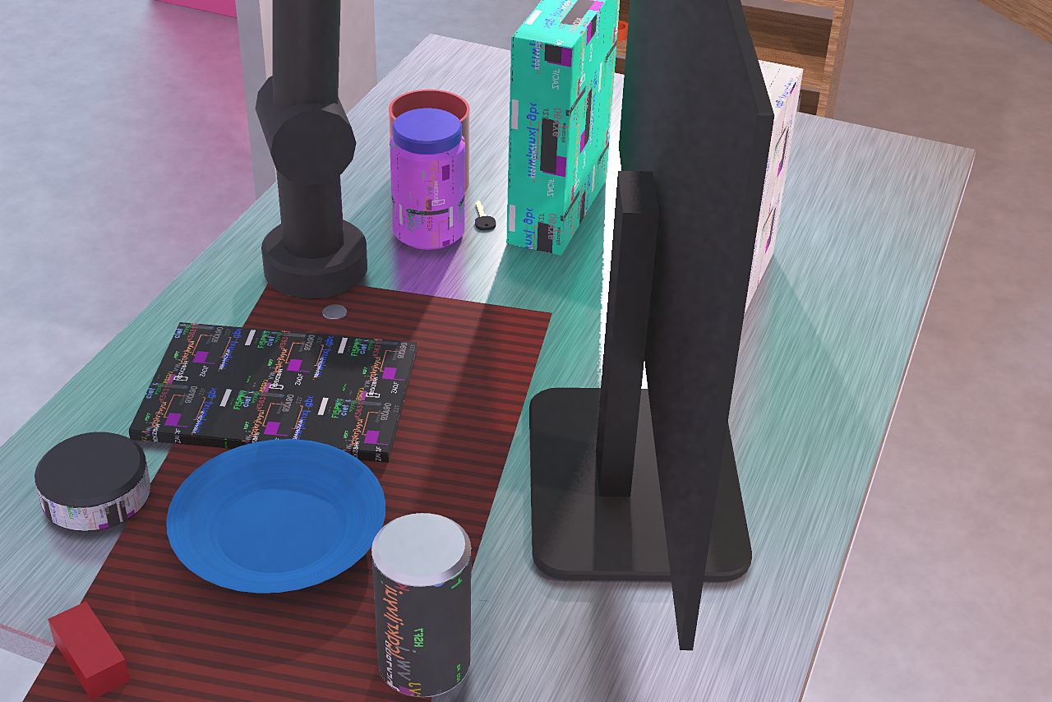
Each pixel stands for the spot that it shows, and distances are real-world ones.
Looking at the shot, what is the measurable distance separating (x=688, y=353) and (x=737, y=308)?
0.467 feet

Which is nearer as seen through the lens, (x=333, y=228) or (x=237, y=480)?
(x=237, y=480)

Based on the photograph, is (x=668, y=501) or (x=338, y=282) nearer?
(x=668, y=501)

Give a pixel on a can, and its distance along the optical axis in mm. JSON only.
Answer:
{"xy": [422, 603], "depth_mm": 947}

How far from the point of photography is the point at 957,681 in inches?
86.53

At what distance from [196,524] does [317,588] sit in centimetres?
11.3

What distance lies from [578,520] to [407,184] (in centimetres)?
41.9

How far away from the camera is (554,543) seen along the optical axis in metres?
1.118

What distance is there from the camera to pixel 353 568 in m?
1.105

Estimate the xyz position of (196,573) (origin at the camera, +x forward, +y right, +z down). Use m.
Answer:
(1.067, -0.243, 0.164)

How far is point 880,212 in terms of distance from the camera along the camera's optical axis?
1.520 meters

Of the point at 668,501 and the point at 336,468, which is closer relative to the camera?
the point at 668,501

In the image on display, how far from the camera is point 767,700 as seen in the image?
3.342ft

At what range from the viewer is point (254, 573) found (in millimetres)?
1090

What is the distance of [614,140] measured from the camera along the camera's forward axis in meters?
1.620

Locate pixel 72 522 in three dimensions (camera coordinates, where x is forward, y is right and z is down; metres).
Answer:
(1.116, -0.349, 0.132)

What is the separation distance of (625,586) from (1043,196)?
251.2 cm

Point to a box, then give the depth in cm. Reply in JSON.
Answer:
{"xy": [559, 119], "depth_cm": 134.8}

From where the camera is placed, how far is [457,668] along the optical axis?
3.295 ft
